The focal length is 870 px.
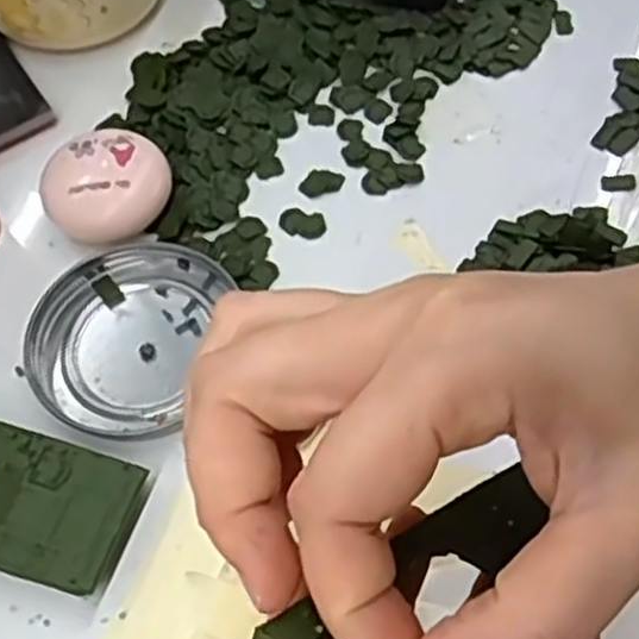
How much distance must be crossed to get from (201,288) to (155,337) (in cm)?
2.6

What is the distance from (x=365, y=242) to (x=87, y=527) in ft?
0.495

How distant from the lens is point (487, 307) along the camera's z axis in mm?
160

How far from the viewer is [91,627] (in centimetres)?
29.4

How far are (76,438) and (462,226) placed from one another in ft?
0.547

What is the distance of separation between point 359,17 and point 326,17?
0.015 metres

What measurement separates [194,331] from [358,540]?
0.648 ft

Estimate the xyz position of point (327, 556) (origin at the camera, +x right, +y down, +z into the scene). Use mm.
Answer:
(2, 44, 161)

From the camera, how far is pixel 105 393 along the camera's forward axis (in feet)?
1.107

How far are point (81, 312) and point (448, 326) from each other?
0.228 meters

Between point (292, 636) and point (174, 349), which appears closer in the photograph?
point (292, 636)

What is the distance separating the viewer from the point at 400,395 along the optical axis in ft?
0.516

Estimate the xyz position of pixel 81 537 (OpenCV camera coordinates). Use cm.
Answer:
(-7.7, 7.3, 29.7)

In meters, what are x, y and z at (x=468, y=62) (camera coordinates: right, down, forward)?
(0.068, -0.113, 0.398)

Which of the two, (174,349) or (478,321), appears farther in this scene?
(174,349)

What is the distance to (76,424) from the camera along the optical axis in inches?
12.88

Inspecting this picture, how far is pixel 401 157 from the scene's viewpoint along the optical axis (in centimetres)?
37.6

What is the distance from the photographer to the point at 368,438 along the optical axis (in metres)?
0.158

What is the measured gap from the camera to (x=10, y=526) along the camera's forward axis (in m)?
0.298

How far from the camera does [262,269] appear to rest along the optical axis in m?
0.357
